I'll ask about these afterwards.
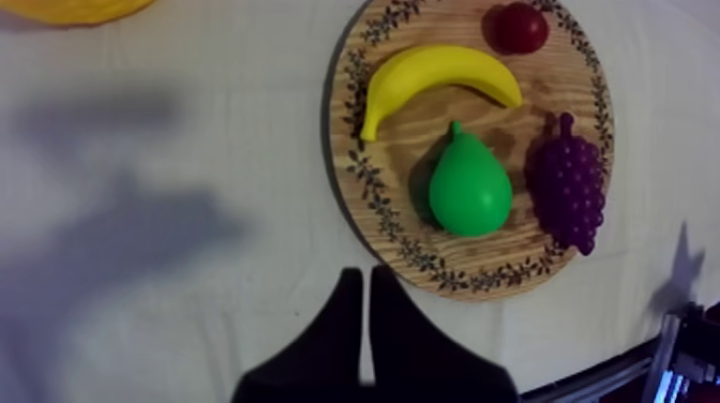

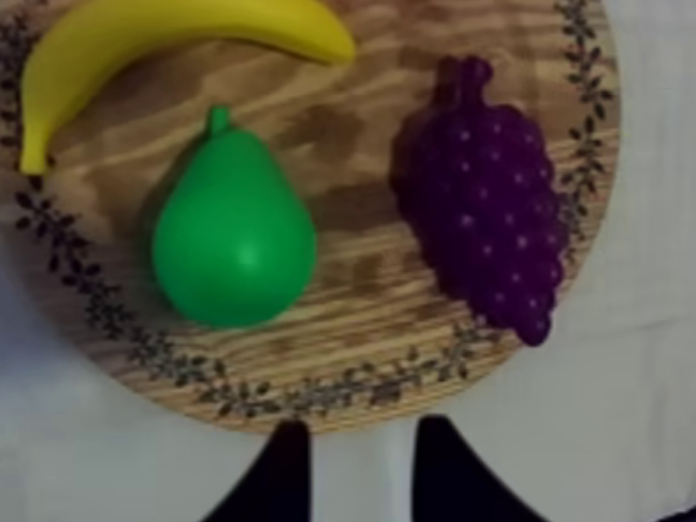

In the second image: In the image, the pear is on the left.
